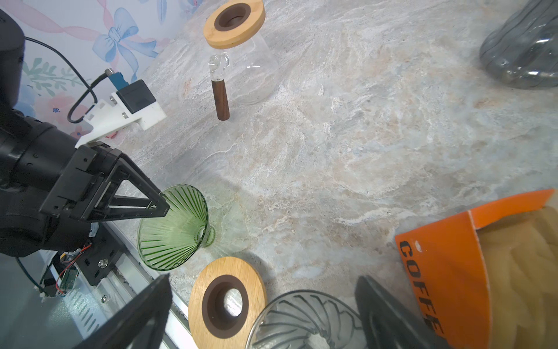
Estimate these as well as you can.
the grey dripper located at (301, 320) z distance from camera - 165 mm
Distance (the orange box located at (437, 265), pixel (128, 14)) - 816 mm
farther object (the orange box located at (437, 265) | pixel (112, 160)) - pixel (112, 160)
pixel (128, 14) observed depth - 549 mm
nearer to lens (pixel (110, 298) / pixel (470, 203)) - pixel (470, 203)
